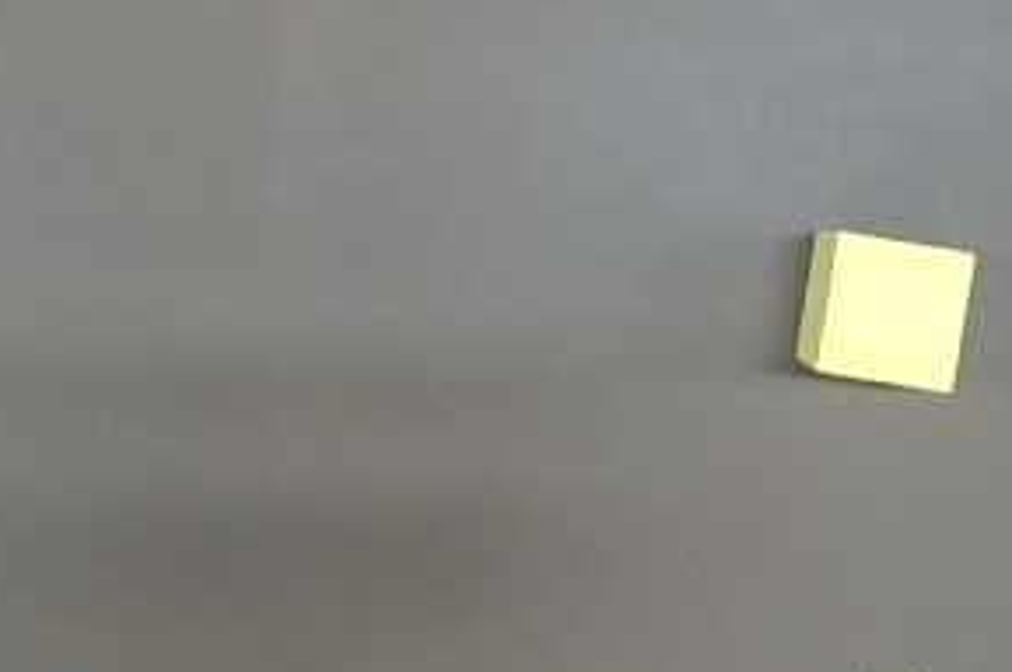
For my lab report, what is the width of the loose yellow cube located at <887, 313>?
7.0 centimetres.
